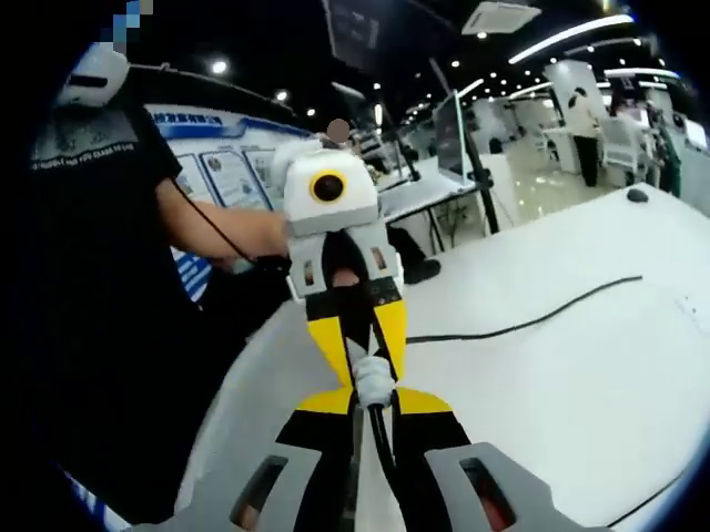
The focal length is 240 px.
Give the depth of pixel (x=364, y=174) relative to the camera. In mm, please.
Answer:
162 mm.
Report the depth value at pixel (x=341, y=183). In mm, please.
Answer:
That's 159 mm.
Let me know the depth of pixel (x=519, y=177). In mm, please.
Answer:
Depth: 3052 mm.
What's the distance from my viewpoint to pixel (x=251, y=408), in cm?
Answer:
The depth is 23.1 cm.
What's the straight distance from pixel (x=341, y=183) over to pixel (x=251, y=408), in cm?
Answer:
roughly 27.1 cm
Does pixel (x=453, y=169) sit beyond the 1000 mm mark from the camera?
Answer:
no
